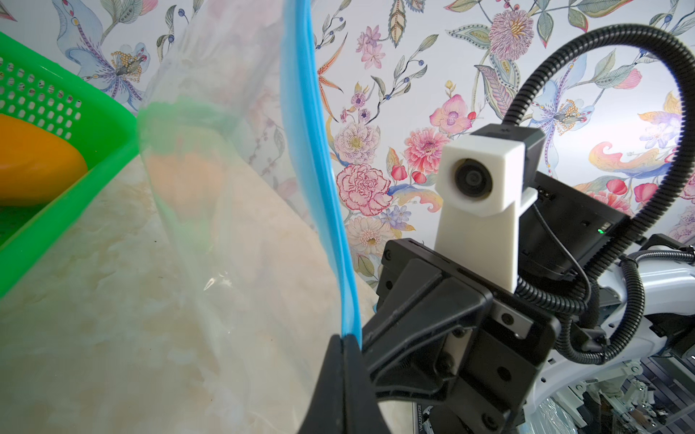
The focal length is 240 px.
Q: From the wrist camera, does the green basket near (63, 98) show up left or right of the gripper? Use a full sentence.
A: Compared with the jaws, the green basket near (63, 98) is off to the left.
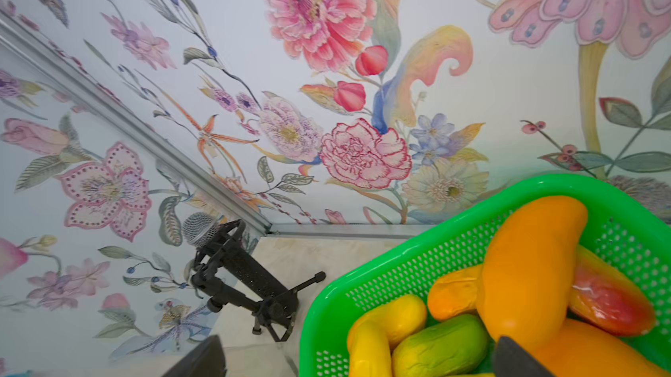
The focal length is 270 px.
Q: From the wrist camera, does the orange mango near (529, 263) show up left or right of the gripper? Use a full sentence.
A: Compared with the jaws, the orange mango near (529, 263) is off to the right.
